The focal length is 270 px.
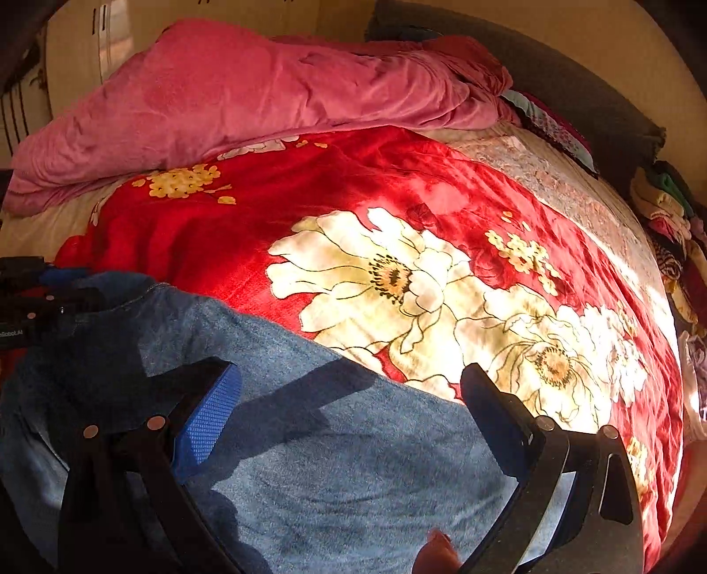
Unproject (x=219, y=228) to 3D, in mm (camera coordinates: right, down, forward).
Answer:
(-98, -47, 183)

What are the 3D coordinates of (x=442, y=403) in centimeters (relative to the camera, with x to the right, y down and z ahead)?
(5.3, 6.5, 14.0)

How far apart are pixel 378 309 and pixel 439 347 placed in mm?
47

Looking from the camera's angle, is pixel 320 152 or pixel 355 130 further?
pixel 355 130

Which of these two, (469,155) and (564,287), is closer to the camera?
(564,287)

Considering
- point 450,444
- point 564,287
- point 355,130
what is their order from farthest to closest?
point 355,130, point 564,287, point 450,444

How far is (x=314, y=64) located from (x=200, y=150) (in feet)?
0.68

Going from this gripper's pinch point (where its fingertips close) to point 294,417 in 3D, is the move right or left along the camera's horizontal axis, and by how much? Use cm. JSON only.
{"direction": "left", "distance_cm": 2.9}

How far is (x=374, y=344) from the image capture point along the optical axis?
0.516 ft

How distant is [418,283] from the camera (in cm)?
19.0

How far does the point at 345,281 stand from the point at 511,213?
26.4cm

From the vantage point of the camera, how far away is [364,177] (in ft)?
0.87

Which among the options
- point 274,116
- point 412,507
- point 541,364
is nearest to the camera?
point 412,507

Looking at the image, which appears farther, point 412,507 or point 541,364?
point 541,364

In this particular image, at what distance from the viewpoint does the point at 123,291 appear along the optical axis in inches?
5.17

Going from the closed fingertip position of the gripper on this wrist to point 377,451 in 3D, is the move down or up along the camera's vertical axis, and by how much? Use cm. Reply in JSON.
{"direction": "down", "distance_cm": 4.7}

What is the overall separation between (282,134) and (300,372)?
343 mm

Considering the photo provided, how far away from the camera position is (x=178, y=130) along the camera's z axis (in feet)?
0.77

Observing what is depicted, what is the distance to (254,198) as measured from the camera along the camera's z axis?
231 millimetres

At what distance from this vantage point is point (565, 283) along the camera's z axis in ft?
0.77

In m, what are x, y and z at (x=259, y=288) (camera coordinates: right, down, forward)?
(-0.055, -0.001, 0.156)

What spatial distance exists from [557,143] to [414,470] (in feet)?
4.72

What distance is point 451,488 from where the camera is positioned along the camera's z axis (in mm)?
110

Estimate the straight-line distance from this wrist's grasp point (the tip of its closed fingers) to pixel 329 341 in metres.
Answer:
0.03

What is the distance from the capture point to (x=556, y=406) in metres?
0.14

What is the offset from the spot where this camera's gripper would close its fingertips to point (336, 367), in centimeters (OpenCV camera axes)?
(-0.9, 0.3, 0.8)

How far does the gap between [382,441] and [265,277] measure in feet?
0.38
